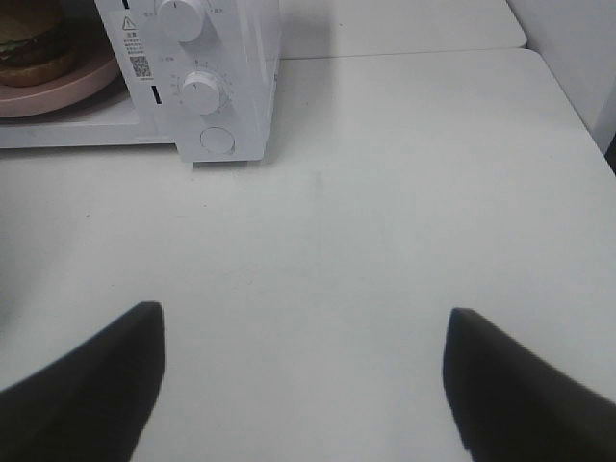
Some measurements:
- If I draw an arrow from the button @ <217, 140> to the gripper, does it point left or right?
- Right
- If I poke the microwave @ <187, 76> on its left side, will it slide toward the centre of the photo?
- Yes
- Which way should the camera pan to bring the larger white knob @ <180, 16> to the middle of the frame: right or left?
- Left
